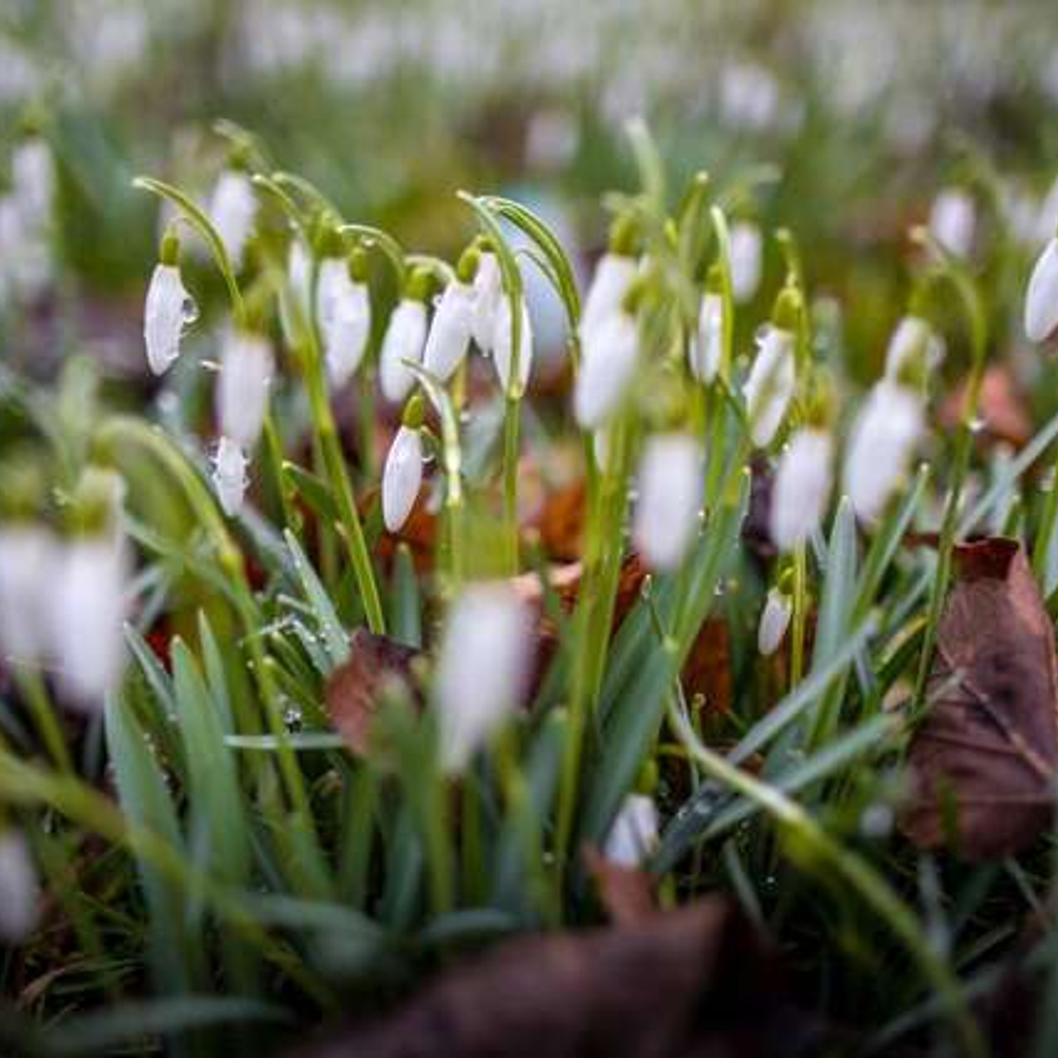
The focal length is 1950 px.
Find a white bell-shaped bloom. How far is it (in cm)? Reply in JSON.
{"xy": [481, 670], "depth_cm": 23.4}
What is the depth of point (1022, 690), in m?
0.31
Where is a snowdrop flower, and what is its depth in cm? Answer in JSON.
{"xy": [90, 595], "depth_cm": 23.6}
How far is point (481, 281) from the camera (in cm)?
30.8
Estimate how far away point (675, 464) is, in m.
0.25
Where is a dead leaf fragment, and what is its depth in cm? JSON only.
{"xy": [992, 712], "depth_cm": 30.4}
